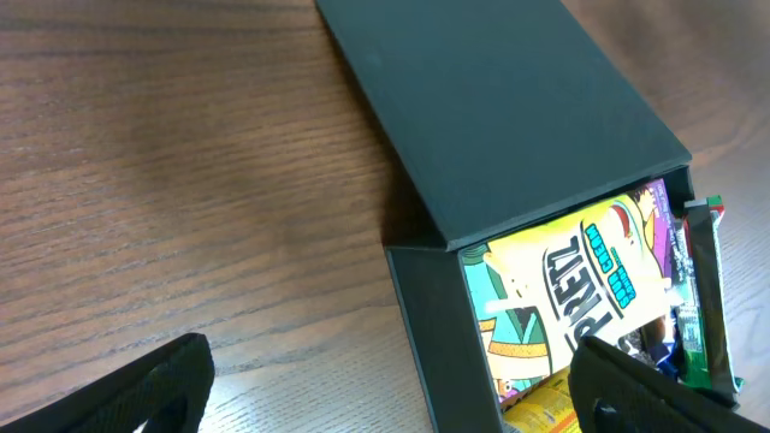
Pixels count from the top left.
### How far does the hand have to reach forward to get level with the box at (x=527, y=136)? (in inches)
6.0 in

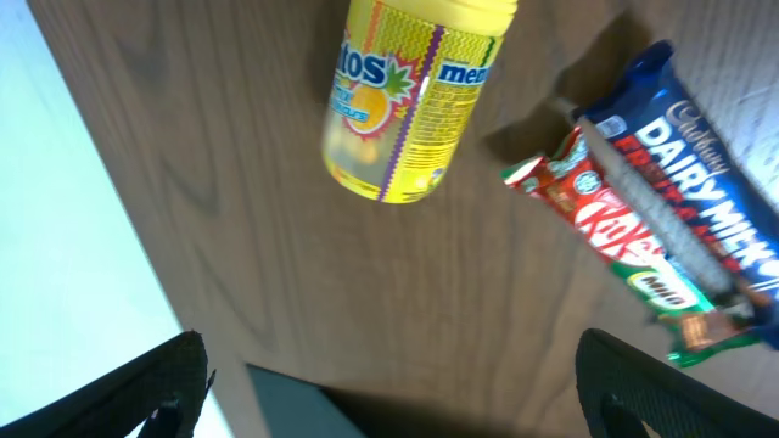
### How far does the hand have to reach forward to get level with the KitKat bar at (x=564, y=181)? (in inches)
3.5 in

